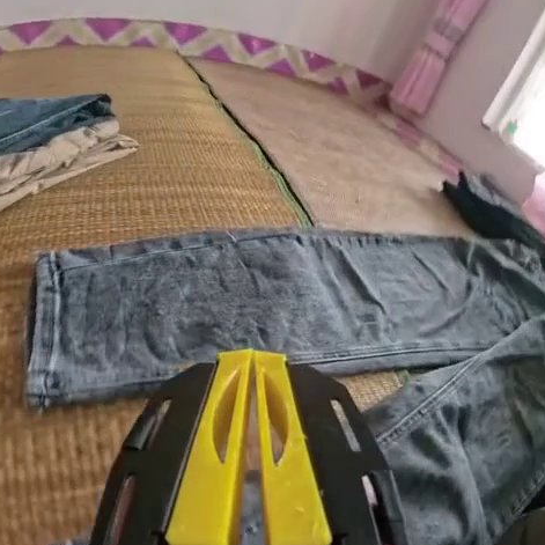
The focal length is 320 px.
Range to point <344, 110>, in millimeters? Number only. 1803
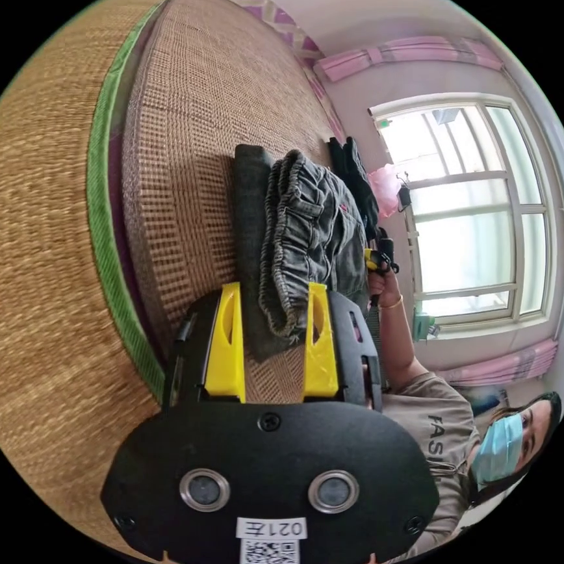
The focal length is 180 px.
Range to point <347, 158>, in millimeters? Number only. 608
